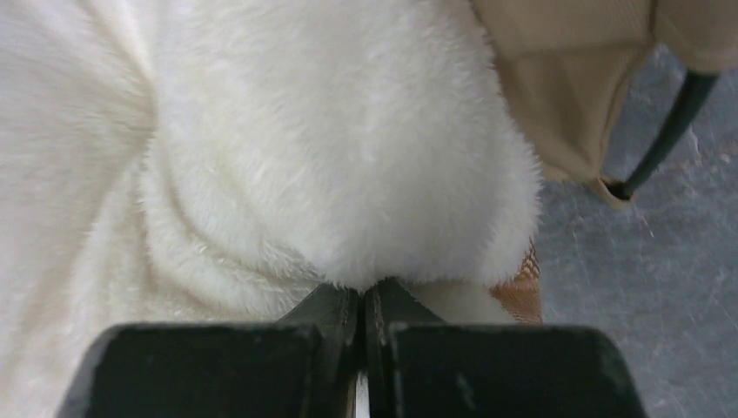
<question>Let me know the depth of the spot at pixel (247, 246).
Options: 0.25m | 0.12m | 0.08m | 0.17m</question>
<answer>0.12m</answer>
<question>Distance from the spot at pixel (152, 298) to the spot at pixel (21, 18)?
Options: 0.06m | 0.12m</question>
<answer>0.12m</answer>
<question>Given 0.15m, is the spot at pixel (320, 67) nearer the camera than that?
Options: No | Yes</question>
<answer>Yes</answer>
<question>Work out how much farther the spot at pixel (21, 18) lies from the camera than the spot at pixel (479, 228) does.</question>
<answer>0.04m.</answer>
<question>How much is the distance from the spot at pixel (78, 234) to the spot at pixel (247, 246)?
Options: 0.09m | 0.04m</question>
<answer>0.09m</answer>
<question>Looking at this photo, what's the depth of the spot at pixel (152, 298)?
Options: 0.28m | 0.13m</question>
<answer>0.13m</answer>
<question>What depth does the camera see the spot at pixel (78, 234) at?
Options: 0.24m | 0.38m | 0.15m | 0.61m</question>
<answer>0.15m</answer>
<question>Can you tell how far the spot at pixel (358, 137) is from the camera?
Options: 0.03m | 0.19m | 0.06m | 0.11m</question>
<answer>0.11m</answer>
